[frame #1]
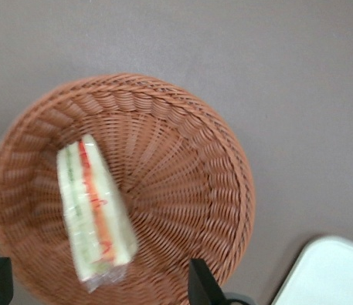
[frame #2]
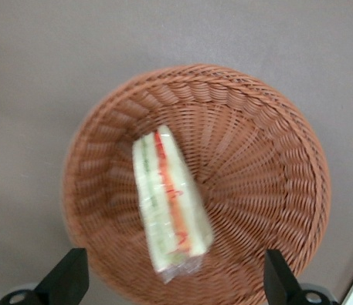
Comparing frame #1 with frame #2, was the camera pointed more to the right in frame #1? yes
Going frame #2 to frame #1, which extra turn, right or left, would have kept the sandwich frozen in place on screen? left
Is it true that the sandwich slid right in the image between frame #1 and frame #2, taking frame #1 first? yes
